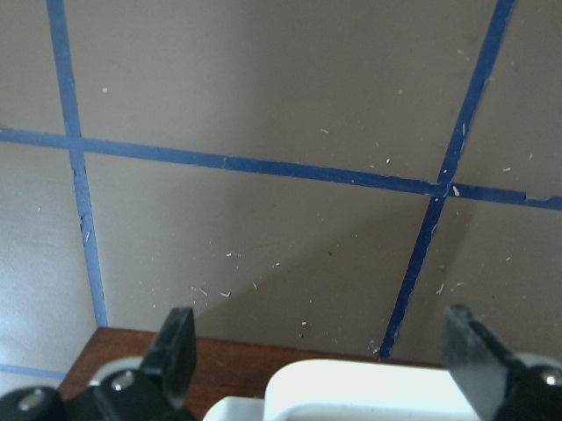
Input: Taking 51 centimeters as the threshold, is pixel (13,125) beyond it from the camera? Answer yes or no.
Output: no
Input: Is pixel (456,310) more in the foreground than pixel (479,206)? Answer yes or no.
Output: yes
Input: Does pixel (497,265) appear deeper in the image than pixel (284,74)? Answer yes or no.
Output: yes
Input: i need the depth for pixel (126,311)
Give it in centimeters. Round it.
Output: 34 centimeters
